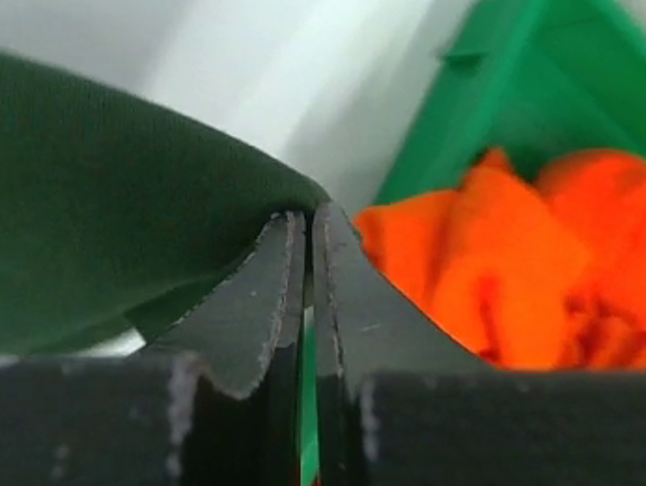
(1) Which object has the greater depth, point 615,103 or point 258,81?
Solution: Point 615,103.
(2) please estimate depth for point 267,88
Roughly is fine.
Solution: 13 in.
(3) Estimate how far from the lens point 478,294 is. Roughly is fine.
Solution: 12 in.
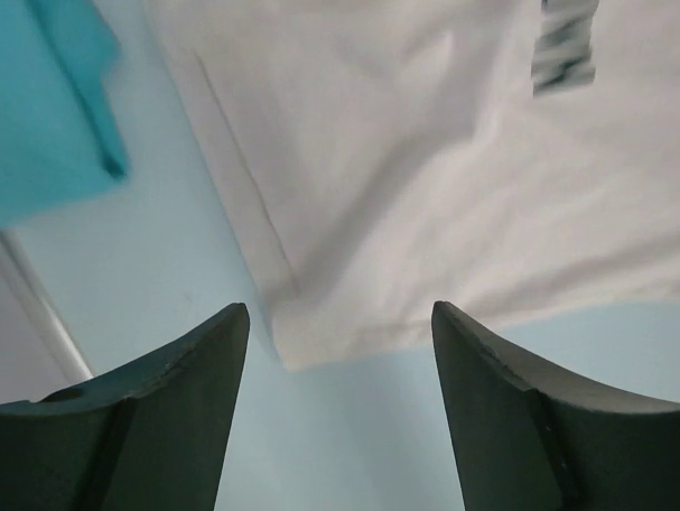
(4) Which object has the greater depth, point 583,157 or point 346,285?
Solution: Point 346,285.
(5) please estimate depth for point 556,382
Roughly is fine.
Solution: 3 in.
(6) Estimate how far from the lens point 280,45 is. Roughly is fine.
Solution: 10 in.
